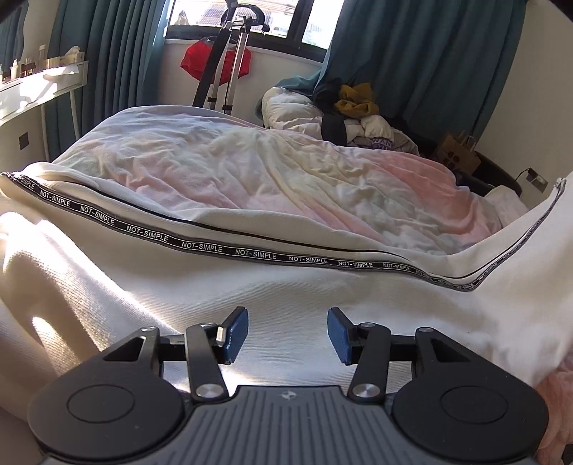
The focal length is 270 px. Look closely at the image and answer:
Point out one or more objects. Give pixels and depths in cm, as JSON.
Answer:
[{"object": "black tape printed NOT-SIMPLE", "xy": [229, 249], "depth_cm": 24.9}, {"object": "bed", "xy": [272, 179], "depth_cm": 42.5}]

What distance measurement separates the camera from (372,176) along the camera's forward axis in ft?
1.724

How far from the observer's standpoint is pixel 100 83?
3.456 feet

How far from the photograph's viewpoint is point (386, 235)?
41.4 cm

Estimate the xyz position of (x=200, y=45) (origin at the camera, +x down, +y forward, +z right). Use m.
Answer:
(-1.008, 0.986, -0.441)

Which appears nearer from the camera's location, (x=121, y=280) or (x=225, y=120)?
(x=121, y=280)

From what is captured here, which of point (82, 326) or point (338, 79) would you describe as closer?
point (82, 326)

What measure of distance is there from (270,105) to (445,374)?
3.979 feet

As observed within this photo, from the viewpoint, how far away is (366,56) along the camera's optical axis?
3.832ft

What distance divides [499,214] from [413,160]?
44.7 centimetres

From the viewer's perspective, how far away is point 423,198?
0.545 metres

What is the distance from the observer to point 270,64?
1.269 metres

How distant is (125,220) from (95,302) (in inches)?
4.50

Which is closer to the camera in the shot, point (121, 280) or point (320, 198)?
point (121, 280)

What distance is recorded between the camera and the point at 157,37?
970mm

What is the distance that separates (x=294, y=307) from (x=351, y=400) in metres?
0.160

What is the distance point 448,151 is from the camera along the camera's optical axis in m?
1.436

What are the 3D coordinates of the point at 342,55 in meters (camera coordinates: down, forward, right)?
(-1.041, 1.150, 0.288)
